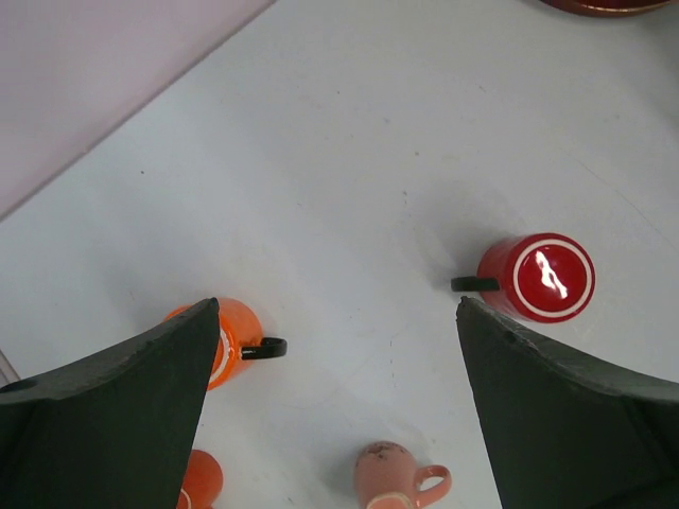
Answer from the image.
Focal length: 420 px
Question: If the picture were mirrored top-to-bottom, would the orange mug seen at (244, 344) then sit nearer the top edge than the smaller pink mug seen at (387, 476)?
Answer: no

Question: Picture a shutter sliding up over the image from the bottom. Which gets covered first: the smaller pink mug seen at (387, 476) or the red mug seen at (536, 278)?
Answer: the smaller pink mug

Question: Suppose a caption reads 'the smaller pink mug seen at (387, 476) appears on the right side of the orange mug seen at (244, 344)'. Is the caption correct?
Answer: yes

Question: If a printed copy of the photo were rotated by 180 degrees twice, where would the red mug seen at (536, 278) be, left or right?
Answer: right

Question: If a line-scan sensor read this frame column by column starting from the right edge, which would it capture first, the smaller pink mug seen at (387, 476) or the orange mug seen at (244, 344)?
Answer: the smaller pink mug

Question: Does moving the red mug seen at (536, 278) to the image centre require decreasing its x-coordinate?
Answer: yes

